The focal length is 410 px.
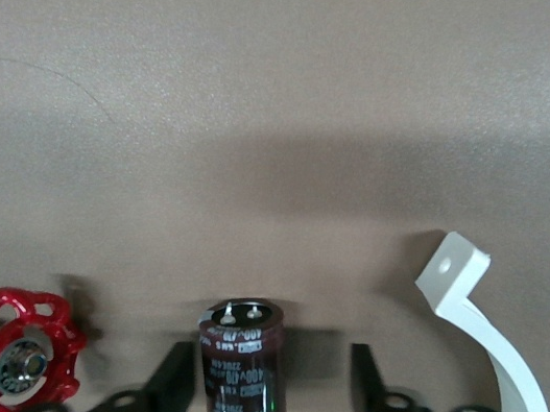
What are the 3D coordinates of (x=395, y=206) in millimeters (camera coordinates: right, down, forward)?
(46, 0, 152)

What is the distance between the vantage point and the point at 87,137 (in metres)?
0.15

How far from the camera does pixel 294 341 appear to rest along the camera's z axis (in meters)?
0.16

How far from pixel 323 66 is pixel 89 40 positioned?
82 millimetres

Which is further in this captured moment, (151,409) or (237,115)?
(237,115)

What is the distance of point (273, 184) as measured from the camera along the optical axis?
0.499 ft

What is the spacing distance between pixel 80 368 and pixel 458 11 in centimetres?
19.9

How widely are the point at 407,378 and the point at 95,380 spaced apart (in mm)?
130

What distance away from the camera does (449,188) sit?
15.0 centimetres

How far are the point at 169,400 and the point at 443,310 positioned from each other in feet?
0.31

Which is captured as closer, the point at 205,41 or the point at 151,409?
the point at 151,409

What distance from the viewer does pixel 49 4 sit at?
14.5 cm

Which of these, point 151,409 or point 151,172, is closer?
point 151,409

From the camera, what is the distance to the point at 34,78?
0.15 m

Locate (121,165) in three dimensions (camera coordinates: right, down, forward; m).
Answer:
(-0.056, -0.015, 0.153)

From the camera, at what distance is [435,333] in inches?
6.28

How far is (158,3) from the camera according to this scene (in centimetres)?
14.3

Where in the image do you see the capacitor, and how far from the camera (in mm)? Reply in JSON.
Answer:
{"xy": [241, 374], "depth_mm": 134}
